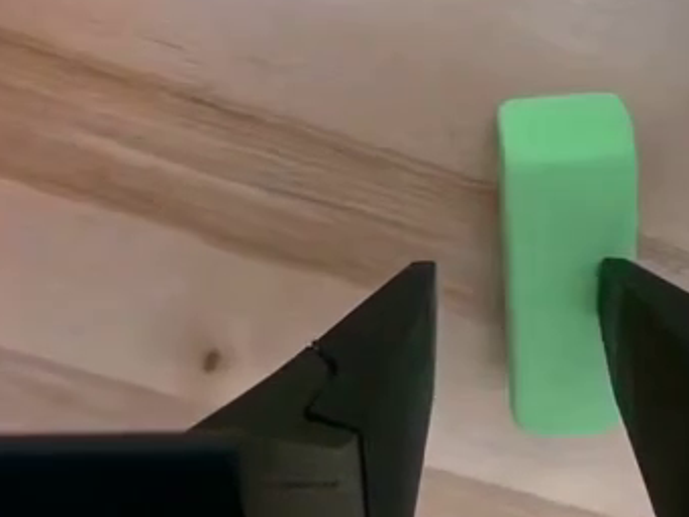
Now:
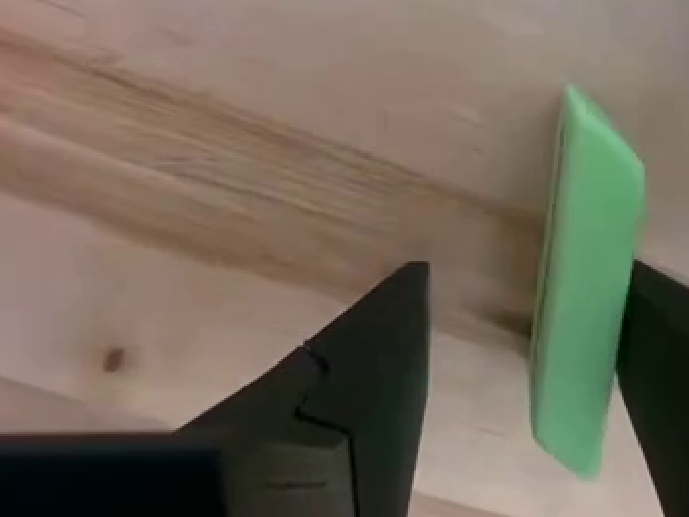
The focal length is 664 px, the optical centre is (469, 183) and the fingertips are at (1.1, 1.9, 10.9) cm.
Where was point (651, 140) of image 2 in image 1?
out of view
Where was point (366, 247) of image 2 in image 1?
[435, 250]
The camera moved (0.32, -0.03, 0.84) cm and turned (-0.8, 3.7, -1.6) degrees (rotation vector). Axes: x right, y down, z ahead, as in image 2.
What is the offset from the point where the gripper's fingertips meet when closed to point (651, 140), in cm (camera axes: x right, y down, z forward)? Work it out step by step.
In image 1: out of view, so can't triangulate
Depth by eye ≈ 10.8 cm
Right of the camera = (x - centre x) × depth / focal length = (651 - 469) × 10.8 / 664 = 3.0 cm
Down from the camera = (y - centre y) × depth / focal length = (140 - 183) × 10.8 / 664 = -0.7 cm
Offset = (right, down, depth) - fingertips = (3.0, -0.7, 10.8) - (1.1, 1.9, 10.9) = (1.9, -2.6, -0.1) cm
Between the fingers? no
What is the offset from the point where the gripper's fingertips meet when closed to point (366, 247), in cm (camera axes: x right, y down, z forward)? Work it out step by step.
In image 1: (435, 250)
Lens distortion: small
Without the rotation = (435, 250) rotated by (0.8, -3.7, 1.6) degrees = (390, 239)
Shift in x = 390 - 366 = 24 px
Pixels from centre = 390 - 469 = -79 px
Depth = (focal length × move right - pixels from centre × move ahead) / shift = (664 × 0.32 - (-79) × 0.84) / 24 = (212.48 - (-66.36)) / 24 = 278.84 / 24 = 11.6 cm
Right of the camera = (x - centre x) × depth / focal length = (366 - 469) × 11.6 / 664 = -1.8 cm
Down from the camera = (y - centre y) × depth / focal length = (247 - 183) × 11.6 / 664 = 1.1 cm
Offset = (right, down, depth) - fingertips = (-1.8, 1.1, 11.6) - (1.1, 1.9, 10.9) = (-2.9, -0.8, 0.7) cm
Between the fingers? maybe
